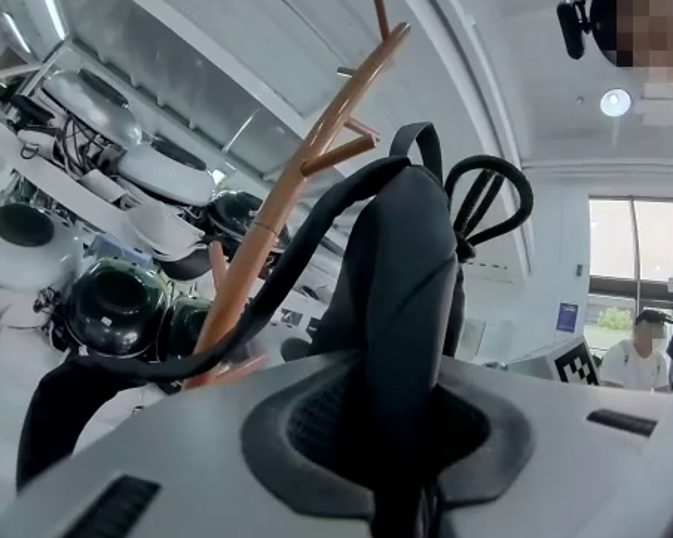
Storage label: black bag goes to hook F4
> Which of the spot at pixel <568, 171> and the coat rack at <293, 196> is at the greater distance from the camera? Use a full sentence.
Of the spot at pixel <568, 171> and the coat rack at <293, 196>, the one farther from the camera is the spot at pixel <568, 171>.
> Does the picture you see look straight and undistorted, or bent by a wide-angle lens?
It looks bent and tilted, as if taken through a wide-angle lens.
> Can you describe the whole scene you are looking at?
A black bag with straps is right in front of you, beside a brown wooden stand with pegs. Rounded black and white equipment is stored along the left side of a white-walled room. On the right, a person in a white top is near a window.
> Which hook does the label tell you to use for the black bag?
The label says to use hook F4.
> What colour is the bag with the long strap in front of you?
The bag is black.
